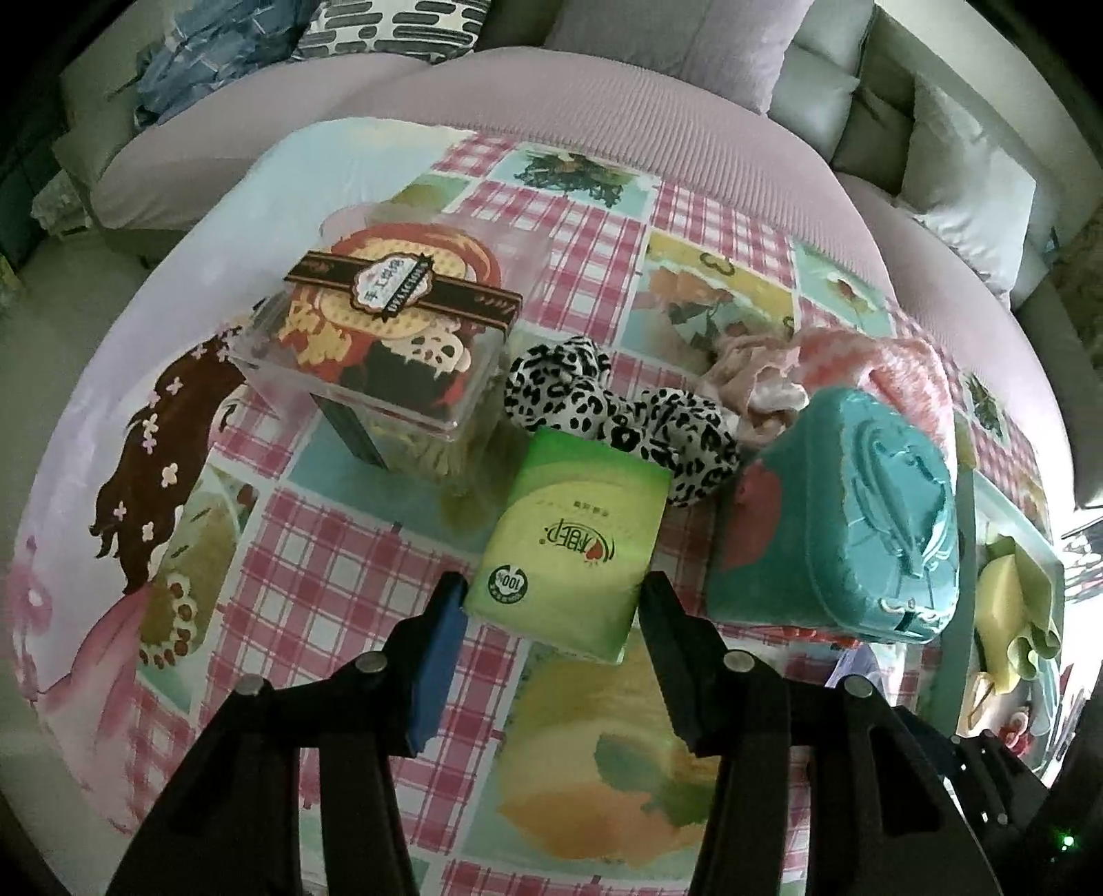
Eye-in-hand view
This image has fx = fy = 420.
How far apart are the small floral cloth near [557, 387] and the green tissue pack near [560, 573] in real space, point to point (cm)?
7.0 centimetres.
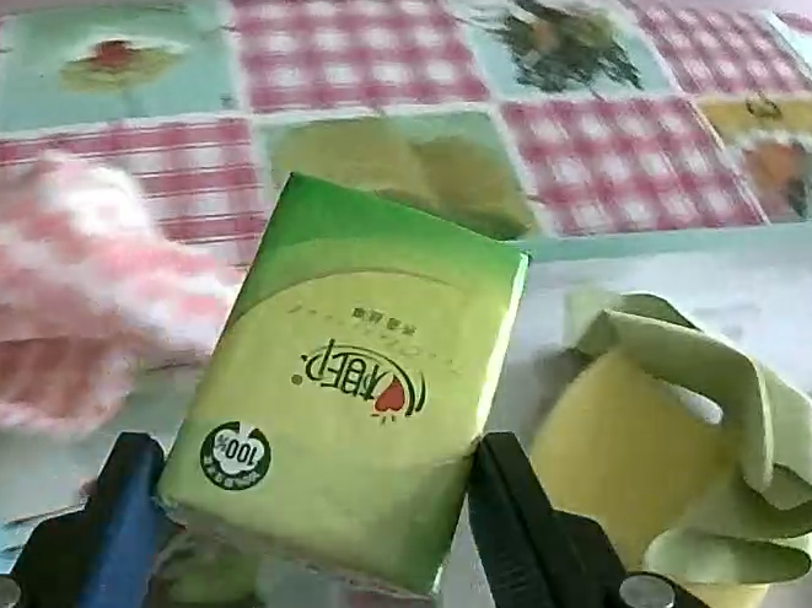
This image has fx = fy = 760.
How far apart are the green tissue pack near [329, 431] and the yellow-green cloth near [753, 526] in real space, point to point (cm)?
16.2 centimetres.
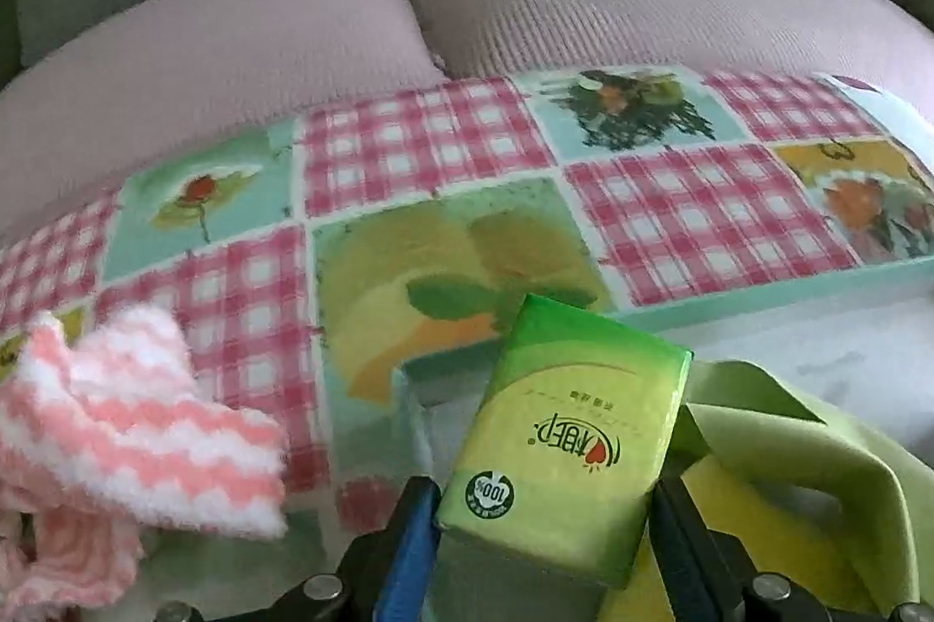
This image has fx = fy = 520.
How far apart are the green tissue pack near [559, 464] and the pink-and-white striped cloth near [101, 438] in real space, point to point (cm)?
11.8 centimetres.
